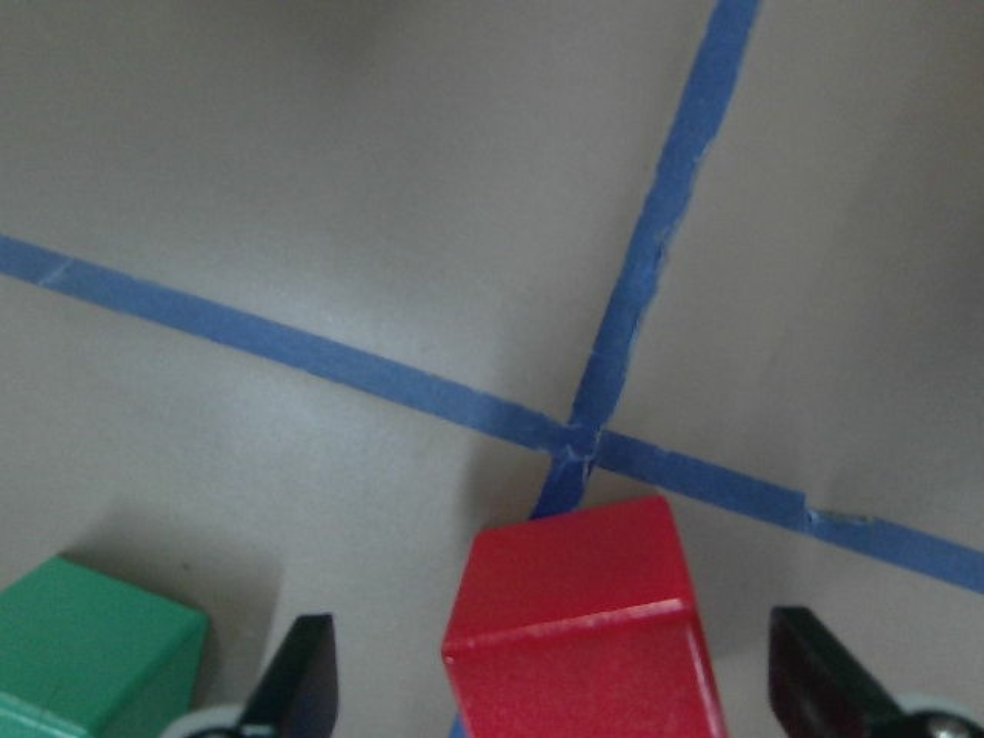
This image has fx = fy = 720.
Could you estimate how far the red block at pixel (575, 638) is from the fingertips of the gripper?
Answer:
I'd put it at 3.1 centimetres.
